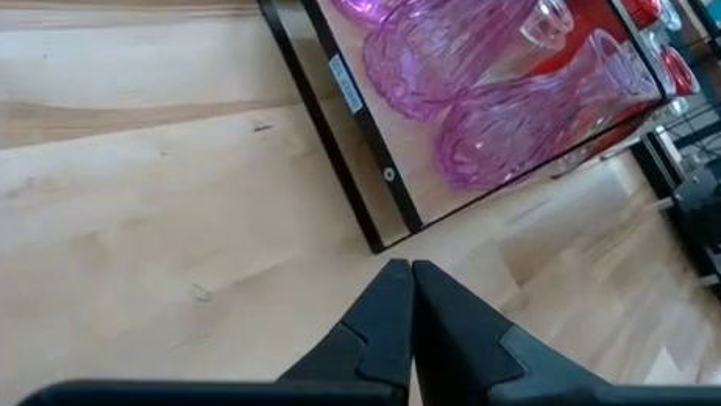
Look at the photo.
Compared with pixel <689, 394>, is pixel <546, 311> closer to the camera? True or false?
False
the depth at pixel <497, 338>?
2.7 inches
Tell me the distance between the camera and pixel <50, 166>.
8.5 inches
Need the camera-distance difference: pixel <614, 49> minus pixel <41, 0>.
-1.7 inches
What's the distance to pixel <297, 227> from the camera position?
11.1 inches
